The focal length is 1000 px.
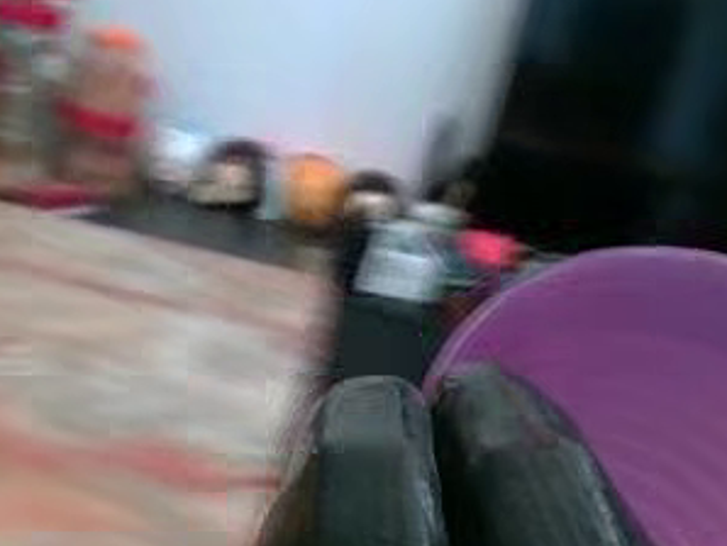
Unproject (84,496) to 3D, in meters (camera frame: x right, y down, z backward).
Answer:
(-0.121, 0.097, -0.425)

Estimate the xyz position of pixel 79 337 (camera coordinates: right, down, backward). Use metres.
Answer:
(-0.170, 0.039, -0.590)

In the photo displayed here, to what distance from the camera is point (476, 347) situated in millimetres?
131

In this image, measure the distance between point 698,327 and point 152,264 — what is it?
2.252 feet

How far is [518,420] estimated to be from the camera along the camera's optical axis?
81 mm

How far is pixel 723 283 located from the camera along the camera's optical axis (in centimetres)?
13.7

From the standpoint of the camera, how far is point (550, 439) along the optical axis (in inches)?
3.03

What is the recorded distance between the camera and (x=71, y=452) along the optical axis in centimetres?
45.9

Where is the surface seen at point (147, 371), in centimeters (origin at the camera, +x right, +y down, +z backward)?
(-12.3, 5.7, -56.3)

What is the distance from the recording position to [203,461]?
0.476 meters

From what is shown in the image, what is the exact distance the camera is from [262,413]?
54.6cm

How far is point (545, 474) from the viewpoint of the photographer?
0.236 feet

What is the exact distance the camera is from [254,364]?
611 millimetres
